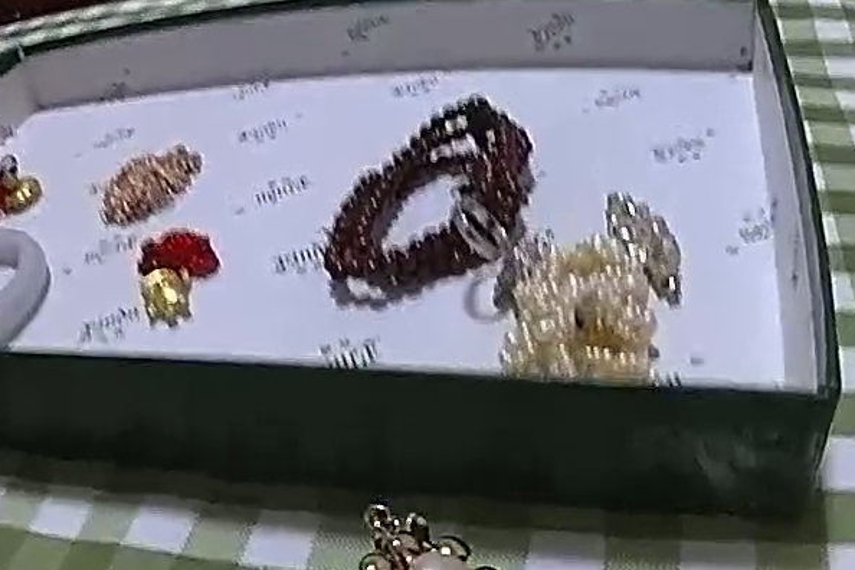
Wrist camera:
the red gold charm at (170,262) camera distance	24.5 centimetres
